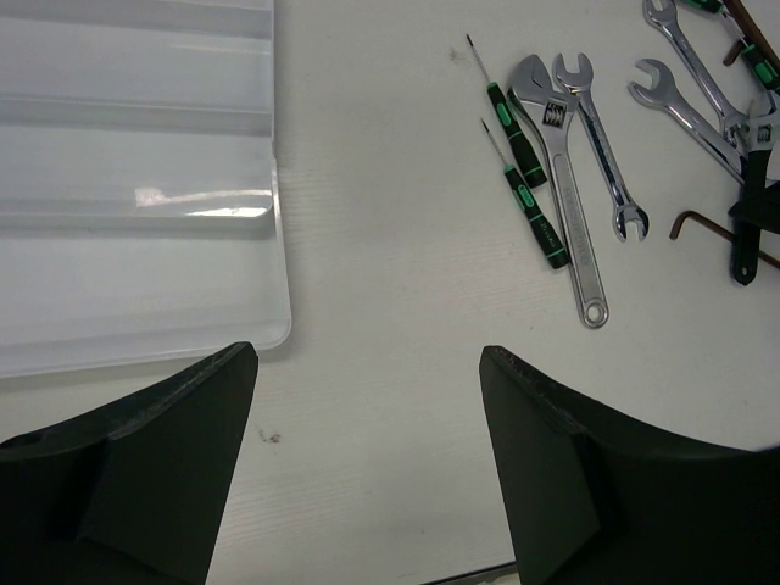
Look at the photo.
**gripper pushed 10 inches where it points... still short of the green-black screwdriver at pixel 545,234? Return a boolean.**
false

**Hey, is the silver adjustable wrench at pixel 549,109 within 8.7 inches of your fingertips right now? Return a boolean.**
false

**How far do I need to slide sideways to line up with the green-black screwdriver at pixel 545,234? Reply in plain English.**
The horizontal offset in the image from the tool tip to the green-black screwdriver at pixel 545,234 is 5.5 inches right.

